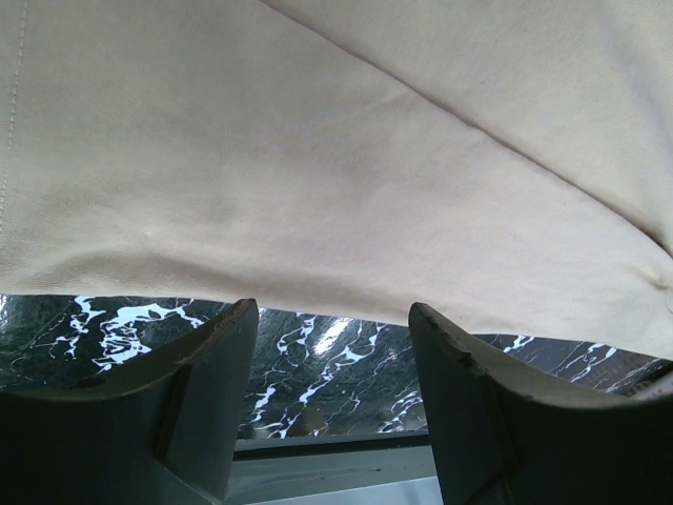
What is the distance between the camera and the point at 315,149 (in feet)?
0.493

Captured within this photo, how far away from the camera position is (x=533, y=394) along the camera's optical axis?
6.7 cm

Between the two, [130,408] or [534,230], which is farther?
[534,230]

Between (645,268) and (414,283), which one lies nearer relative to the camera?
(414,283)

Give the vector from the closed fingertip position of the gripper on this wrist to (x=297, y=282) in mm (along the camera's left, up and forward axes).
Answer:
(19, 6, 58)

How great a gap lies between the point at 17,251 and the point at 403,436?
1.358 ft

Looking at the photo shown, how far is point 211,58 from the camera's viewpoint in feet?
0.384

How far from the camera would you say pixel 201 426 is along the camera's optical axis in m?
0.092

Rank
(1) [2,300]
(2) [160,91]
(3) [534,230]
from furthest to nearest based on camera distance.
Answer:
(3) [534,230], (1) [2,300], (2) [160,91]

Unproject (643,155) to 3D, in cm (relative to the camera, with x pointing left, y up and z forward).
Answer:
(-15.4, 5.1, 20.5)

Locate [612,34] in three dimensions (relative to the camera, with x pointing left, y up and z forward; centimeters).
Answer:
(-10.0, 8.1, 14.8)

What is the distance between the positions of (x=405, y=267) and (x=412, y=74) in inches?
4.29

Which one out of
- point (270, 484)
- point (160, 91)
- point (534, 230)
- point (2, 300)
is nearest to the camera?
point (160, 91)

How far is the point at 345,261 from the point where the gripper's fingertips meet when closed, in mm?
58

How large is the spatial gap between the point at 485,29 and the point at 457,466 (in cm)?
13.2

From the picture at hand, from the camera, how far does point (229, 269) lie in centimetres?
18.7

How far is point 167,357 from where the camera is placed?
0.290 ft

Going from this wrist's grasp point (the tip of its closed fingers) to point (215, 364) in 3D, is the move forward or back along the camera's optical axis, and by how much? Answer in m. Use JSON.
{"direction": "back", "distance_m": 0.049}

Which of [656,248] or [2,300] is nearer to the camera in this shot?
[2,300]

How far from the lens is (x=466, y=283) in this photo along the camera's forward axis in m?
0.252

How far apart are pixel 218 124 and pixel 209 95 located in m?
0.010

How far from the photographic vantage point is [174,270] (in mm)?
178

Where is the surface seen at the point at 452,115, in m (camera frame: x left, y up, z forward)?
(-0.043, 0.054, 0.155)

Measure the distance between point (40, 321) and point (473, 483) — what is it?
0.188m

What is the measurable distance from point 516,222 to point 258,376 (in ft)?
0.603

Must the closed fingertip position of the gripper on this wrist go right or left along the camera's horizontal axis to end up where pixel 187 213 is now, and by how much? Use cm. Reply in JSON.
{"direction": "left", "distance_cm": 5.6}

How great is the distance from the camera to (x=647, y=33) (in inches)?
5.98
